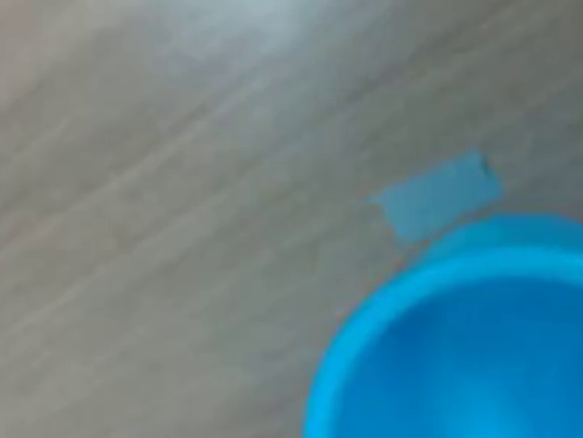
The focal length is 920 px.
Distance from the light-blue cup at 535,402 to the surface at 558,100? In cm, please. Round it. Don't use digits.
nine centimetres
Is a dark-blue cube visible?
no
